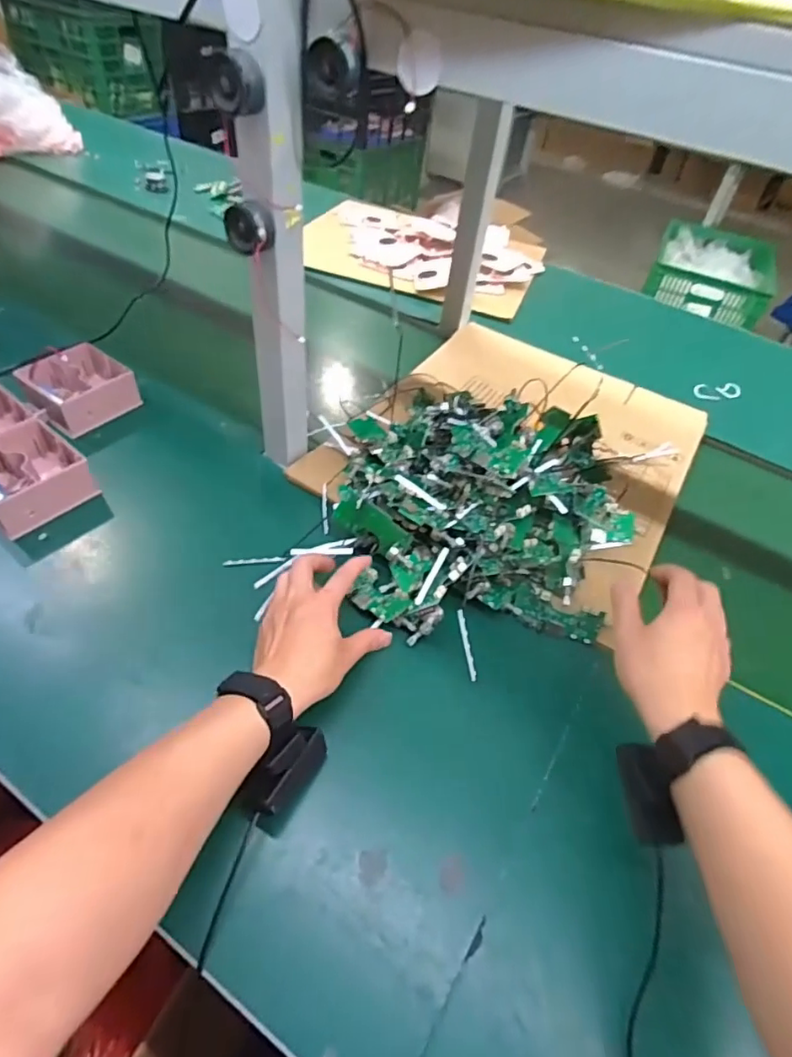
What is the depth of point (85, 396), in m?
0.69
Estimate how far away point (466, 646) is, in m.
0.51
